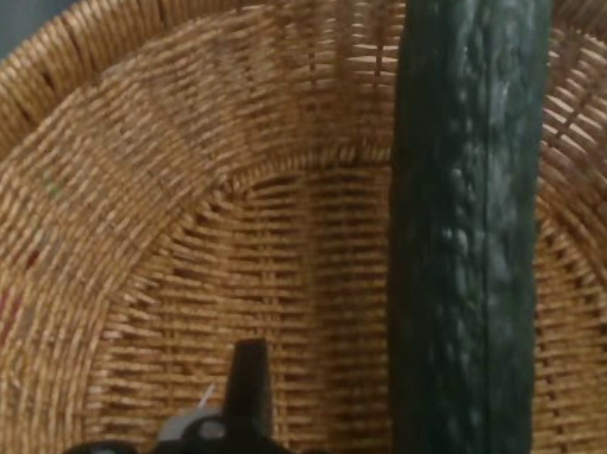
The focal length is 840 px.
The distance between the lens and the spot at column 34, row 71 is 9.8 inches.
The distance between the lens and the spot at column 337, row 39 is 10.9 inches.
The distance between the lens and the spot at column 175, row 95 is 10.8 inches.
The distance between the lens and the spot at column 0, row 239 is 10.1 inches.
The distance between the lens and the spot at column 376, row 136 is 11.3 inches.
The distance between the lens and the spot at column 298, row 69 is 11.0 inches.
